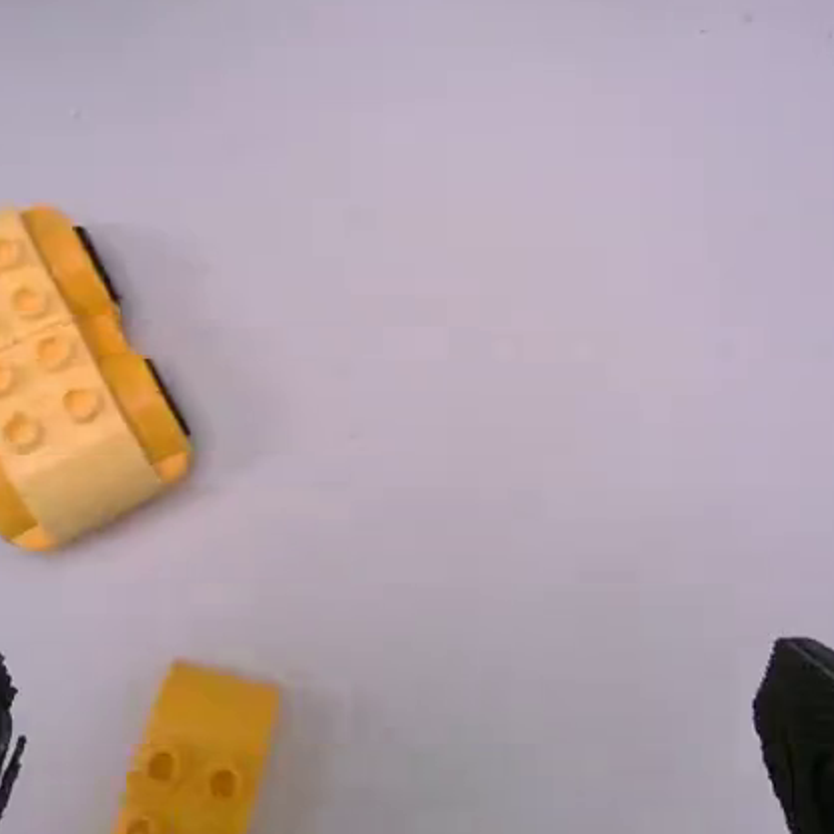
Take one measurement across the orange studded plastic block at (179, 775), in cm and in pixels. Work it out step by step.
Actual span ≈ 3.3 cm
Endpoints: (135, 762), (255, 799)
Span in the image = √((255 - 135)² + (799 - 762)²) = 126 px
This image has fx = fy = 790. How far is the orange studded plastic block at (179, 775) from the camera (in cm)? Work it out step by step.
Distance = focal length · actual span / span in the image = 790 · 3.3 / 126 = 20.7 cm
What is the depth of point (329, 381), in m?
0.259
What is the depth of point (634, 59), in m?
0.313
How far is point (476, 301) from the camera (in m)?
0.274
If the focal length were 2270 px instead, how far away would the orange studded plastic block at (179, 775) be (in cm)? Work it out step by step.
Distance = focal length · actual span / span in the image = 2270 · 3.3 / 126 = 59.5 cm
